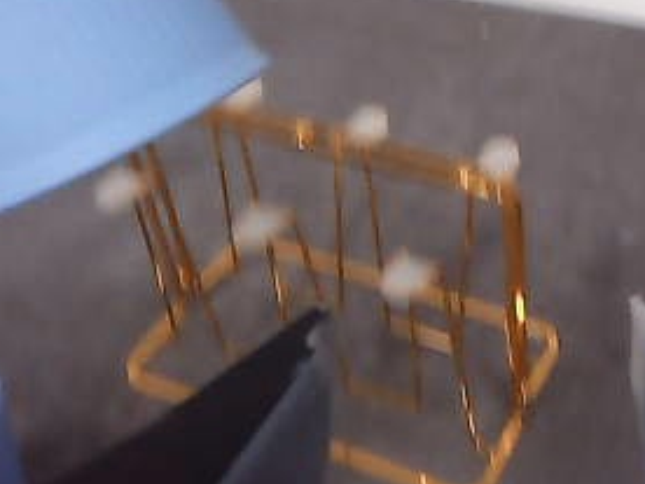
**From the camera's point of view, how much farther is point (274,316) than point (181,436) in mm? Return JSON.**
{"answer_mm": 568}

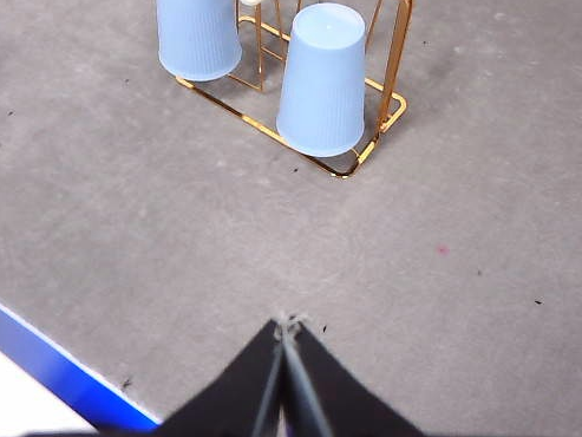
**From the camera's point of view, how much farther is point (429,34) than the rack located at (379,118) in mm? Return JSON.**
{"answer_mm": 100}

